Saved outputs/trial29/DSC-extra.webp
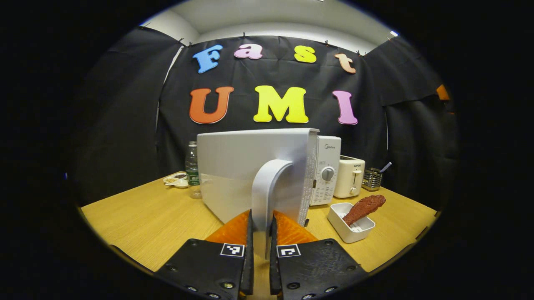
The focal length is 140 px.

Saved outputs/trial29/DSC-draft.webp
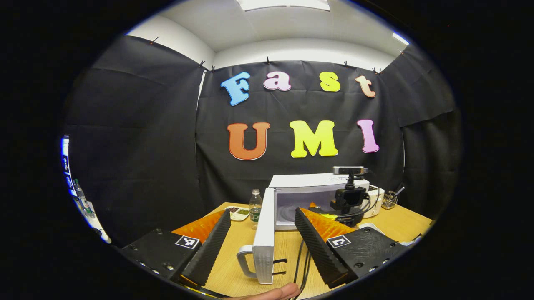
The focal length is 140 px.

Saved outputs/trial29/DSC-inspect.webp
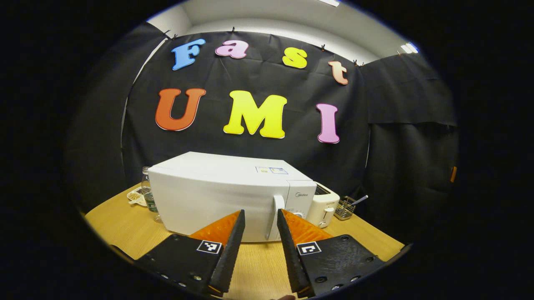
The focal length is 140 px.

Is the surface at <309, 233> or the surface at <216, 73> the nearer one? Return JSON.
{"result": "surface at <309, 233>"}
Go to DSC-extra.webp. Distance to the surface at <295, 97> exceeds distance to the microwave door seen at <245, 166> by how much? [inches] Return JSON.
{"result_in": 24.6}
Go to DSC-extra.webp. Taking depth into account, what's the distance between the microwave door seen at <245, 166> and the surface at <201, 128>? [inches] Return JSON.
{"result_in": 28.5}
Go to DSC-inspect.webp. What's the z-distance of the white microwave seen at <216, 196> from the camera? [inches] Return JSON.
{"result_in": 9.8}
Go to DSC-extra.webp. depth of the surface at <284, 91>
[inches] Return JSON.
{"result_in": 30.9}
